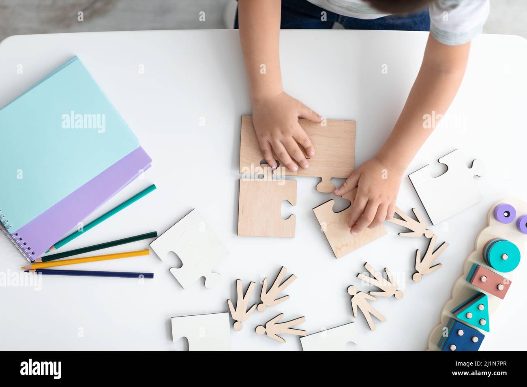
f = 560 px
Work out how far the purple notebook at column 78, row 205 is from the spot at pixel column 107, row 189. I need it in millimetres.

45 mm

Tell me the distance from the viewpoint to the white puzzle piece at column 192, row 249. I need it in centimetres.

76.7 cm

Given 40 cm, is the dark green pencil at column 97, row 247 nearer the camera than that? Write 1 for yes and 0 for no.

0

